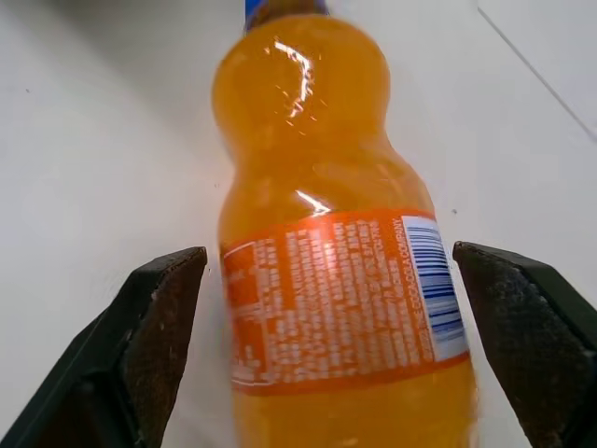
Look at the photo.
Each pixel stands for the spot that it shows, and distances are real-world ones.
The straight-line distance between the spot at pixel 426,370 and the spot at pixel 375,283 is 2.1cm.
The spot at pixel 399,260 has a depth from the camera of 8.2cm.
The Euclidean distance from the spot at pixel 396,362 to the spot at pixel 399,260 measures 2.2cm.
The spot at pixel 396,362 appears at a camera distance of 7.5cm.
The camera is separated from the spot at pixel 426,370 by 7.6cm.
The picture puts the spot at pixel 372,217 at a depth of 8.4cm.
The distance from the spot at pixel 313,294 to the spot at pixel 433,315 is 2.8cm.
